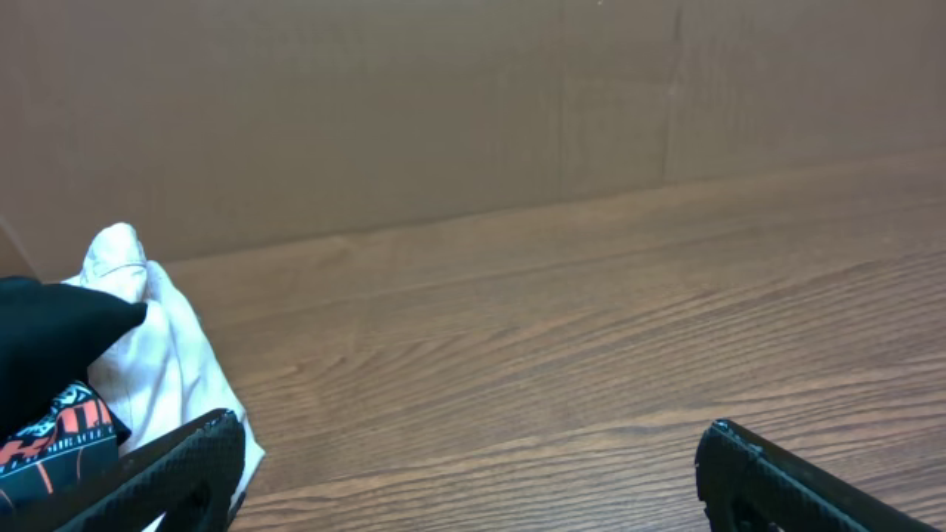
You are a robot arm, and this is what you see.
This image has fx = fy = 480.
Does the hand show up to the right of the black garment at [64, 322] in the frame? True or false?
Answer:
True
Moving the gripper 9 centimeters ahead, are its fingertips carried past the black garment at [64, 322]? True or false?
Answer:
False
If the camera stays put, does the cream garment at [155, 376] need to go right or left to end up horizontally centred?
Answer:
Right
